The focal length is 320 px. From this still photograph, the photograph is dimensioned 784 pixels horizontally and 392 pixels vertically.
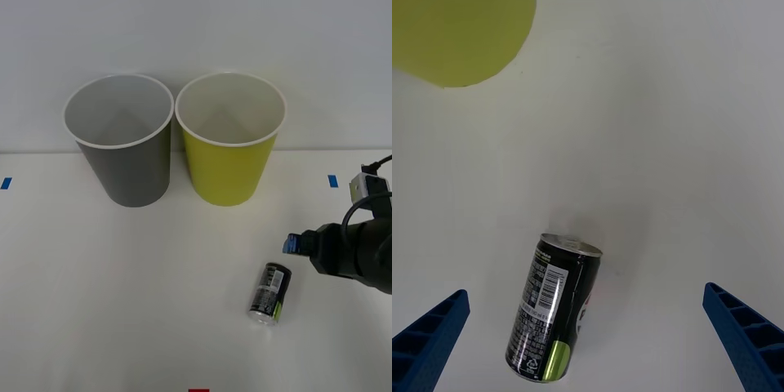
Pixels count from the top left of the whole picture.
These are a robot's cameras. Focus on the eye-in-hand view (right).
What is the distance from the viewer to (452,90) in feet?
1.03

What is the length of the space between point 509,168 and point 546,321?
140mm

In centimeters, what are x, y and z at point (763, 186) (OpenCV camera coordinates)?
(13.8, -0.8, 25.3)

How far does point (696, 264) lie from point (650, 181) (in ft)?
0.25

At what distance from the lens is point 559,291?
22.7cm

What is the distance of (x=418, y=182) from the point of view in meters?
0.31

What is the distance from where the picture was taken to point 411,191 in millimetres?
315

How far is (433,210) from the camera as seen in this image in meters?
0.31

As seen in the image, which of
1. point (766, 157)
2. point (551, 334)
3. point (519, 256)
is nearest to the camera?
point (551, 334)

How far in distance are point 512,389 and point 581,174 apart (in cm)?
20.4

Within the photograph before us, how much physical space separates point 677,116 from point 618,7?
0.11 metres

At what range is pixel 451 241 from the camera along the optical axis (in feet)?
0.99

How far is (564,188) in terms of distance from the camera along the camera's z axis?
28.4 centimetres

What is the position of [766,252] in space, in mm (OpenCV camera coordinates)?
(139, 44, 249)

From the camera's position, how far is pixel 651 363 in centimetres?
26.1

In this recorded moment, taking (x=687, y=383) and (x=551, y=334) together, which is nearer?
(x=551, y=334)

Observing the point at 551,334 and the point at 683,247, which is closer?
the point at 551,334
